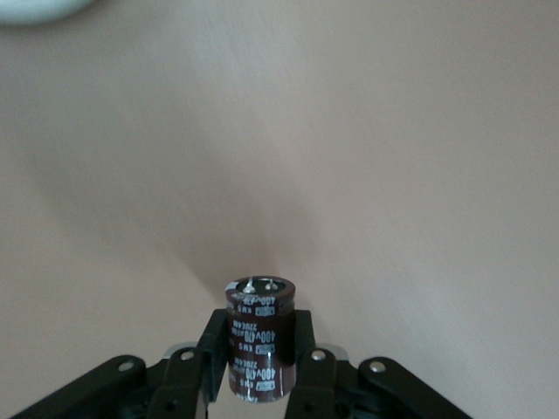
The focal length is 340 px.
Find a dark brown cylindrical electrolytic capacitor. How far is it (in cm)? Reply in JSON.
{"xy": [258, 335], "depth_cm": 13.9}
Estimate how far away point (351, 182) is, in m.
0.19
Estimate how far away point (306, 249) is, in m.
0.19
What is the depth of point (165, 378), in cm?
10.5
